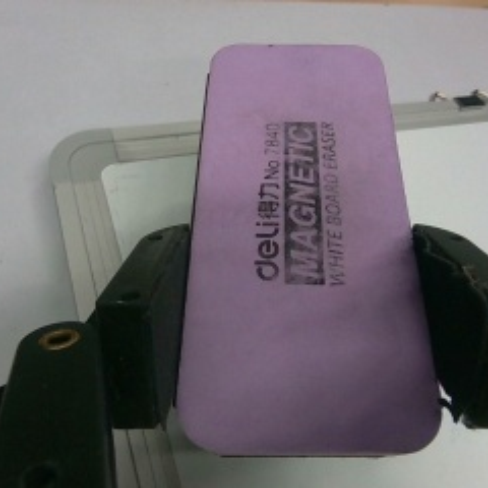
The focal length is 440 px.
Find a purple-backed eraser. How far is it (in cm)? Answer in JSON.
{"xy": [308, 383], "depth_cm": 8.3}
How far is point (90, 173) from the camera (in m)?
0.165
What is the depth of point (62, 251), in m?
0.158
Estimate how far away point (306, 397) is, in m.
0.082
